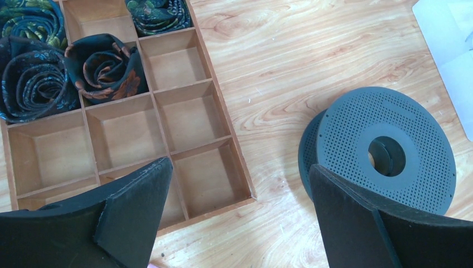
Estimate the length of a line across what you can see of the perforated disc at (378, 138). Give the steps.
Actual size ~ 19.4 cm
Endpoints: (324, 115), (455, 171)
Apparent size = sqrt((455 - 324)**2 + (171 - 115)**2) = 142 px
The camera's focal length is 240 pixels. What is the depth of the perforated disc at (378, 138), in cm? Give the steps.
Distance from the camera = focal length * actual size / apparent size = 240 * 19.4 / 142 = 32.8 cm
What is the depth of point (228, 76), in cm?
38.8
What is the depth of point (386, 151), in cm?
35.1
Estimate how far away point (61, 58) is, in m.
0.289
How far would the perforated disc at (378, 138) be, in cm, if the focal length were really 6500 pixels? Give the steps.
Distance from the camera = focal length * actual size / apparent size = 6500 * 19.4 / 142 = 888.0 cm
